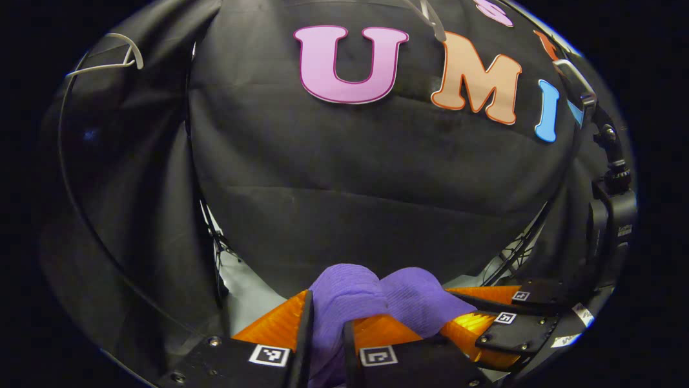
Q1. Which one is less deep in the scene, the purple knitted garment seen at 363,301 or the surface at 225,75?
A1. It's the purple knitted garment seen at 363,301.

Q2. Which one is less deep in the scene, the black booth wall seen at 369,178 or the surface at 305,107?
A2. It's the surface at 305,107.

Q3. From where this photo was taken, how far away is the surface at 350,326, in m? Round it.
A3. About 0.09 m from the camera.

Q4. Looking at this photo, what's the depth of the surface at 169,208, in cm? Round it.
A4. The surface at 169,208 sits about 43 cm away.

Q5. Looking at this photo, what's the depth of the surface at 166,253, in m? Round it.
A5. It's 0.41 m away.

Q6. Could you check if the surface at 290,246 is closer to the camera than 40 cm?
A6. No.

